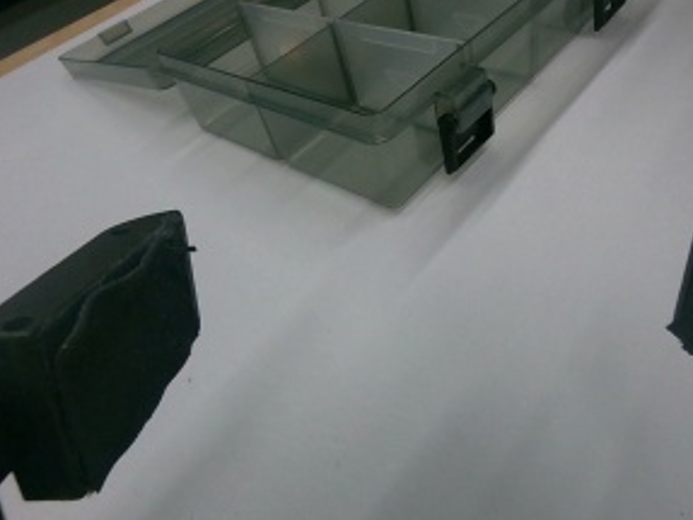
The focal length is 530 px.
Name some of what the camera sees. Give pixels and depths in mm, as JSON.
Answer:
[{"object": "box", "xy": [370, 76], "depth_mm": 218}]

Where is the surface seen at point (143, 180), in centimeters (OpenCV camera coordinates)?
(-9.0, -3.6, 24.6)

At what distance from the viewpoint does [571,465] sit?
0.392 feet

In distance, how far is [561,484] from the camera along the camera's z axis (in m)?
0.117

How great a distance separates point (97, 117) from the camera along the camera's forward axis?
29.9cm

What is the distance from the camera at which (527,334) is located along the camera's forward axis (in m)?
0.145

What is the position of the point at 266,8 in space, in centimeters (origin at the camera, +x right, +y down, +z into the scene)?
(-3.5, -11.3, 23.9)

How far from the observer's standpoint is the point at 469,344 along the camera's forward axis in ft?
0.486

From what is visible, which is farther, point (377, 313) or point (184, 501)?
point (377, 313)

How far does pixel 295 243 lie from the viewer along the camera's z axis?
0.637ft

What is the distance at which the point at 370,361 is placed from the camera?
153mm

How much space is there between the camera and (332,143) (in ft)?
0.615

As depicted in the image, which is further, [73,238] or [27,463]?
[73,238]

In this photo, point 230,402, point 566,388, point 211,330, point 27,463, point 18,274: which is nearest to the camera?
point 27,463

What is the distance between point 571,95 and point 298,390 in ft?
0.541

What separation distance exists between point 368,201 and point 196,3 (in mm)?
262

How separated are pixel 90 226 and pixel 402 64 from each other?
14.6cm

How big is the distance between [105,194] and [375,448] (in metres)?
0.177
